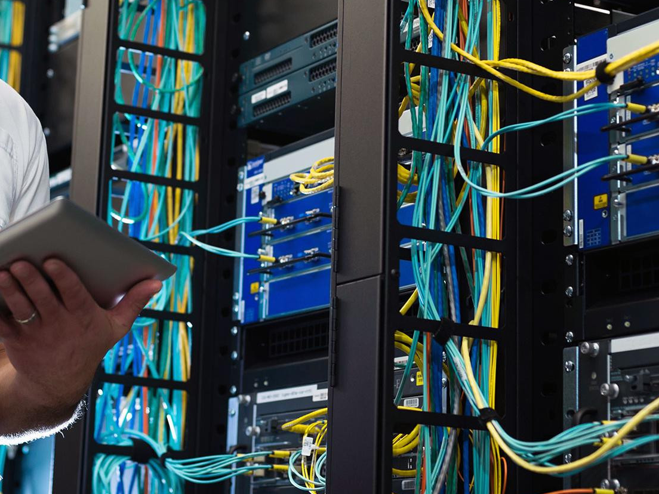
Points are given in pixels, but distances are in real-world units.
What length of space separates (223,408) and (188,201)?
419 mm

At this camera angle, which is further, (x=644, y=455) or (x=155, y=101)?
(x=155, y=101)

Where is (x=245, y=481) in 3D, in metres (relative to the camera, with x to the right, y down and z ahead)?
(-0.16, 0.44, 2.20)

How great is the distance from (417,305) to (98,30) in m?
0.90

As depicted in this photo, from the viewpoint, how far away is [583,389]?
153 centimetres

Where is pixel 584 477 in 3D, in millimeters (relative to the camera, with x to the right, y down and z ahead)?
(324, 293, 1487)

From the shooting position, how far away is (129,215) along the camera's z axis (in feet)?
7.83

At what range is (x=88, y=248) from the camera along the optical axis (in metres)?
1.15

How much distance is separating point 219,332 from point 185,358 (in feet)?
0.27

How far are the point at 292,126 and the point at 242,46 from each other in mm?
204

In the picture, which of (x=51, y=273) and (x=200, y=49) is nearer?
(x=51, y=273)

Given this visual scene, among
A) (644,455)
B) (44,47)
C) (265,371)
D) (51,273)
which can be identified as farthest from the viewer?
(44,47)

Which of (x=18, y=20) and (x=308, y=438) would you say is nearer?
(x=308, y=438)

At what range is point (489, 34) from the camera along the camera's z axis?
5.43 feet

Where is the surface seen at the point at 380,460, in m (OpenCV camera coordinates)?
(0.06, 0.26, 1.42)

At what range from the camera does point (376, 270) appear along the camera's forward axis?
1479 mm

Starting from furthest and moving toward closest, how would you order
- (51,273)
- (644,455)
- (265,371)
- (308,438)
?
(265,371) > (308,438) > (644,455) > (51,273)

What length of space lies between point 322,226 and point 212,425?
0.50 metres

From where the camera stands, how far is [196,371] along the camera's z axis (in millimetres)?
2313

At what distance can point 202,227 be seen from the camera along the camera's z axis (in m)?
2.37

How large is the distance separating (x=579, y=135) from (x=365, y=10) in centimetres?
34

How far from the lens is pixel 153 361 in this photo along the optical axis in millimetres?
2300

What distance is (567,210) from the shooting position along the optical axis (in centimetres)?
160
